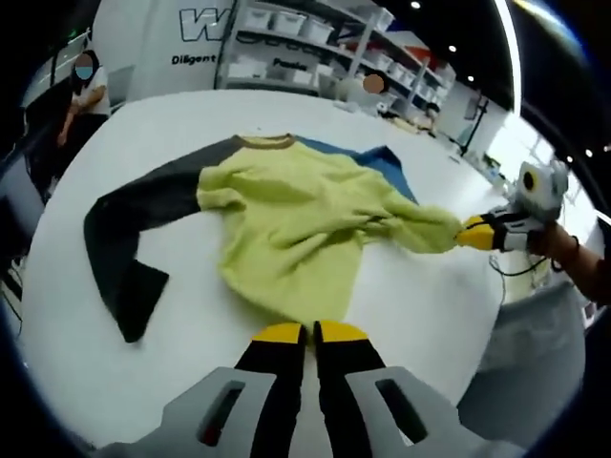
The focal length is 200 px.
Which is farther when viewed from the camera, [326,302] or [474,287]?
[474,287]

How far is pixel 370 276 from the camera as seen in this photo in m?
0.21

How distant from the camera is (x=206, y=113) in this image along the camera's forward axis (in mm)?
443

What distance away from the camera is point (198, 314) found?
5.30 inches

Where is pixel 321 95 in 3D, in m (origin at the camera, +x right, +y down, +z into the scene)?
(0.113, -1.294, 1.684)

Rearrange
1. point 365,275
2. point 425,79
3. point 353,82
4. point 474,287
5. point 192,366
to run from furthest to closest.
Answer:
point 425,79 → point 353,82 → point 474,287 → point 365,275 → point 192,366

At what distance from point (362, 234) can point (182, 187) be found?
228 mm

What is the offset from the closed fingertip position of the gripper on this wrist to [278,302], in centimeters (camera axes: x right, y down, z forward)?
(-2.0, 0.3, 1.2)

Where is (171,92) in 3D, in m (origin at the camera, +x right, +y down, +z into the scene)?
(-1.580, -1.552, 1.508)

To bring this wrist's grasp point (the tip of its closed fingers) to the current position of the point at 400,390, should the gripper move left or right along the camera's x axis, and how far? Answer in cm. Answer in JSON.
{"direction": "right", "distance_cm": 3.2}

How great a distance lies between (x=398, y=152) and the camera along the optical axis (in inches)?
23.63

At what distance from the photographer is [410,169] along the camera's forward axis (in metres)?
0.51

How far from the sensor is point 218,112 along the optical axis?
0.46 metres

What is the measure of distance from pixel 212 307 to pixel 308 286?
3.25 inches

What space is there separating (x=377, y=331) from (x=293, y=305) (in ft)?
0.29

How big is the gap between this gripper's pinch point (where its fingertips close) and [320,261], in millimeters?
74

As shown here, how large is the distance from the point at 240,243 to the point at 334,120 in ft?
2.11

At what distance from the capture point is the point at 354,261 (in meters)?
0.21

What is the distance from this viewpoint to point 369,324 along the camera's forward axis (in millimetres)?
168

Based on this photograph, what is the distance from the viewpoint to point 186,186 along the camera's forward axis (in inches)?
8.39

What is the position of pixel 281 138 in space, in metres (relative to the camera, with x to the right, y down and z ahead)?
(-0.059, -0.184, 0.388)

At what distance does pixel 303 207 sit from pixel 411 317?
174 millimetres

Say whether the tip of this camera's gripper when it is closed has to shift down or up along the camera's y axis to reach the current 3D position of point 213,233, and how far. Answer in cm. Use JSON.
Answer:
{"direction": "up", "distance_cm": 4.5}

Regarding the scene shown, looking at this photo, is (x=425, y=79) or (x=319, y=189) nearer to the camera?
(x=319, y=189)

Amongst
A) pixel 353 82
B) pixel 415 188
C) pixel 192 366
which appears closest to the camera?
pixel 192 366

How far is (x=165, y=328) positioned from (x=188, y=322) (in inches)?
0.86
